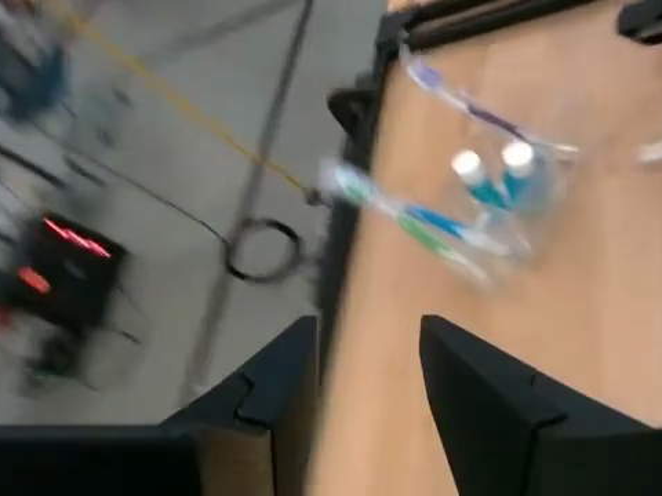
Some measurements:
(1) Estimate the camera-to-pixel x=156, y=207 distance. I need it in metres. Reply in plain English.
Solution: Pixel x=156, y=207 sits about 2.43 metres away.
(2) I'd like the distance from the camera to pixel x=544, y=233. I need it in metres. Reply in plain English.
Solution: About 0.41 metres from the camera.
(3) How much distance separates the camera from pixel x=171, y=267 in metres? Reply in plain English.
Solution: Pixel x=171, y=267 sits about 2.12 metres away.
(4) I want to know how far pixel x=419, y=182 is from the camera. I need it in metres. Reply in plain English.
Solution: That's 0.51 metres.
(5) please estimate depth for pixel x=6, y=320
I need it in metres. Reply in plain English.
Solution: I'd say 2.17 metres.
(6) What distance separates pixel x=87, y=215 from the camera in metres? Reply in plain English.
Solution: It's roughly 2.83 metres from the lens.
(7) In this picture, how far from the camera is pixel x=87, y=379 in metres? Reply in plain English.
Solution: Somewhere near 2.11 metres.
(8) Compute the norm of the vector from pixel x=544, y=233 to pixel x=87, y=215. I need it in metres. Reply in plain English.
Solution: Somewhere around 2.99 metres.
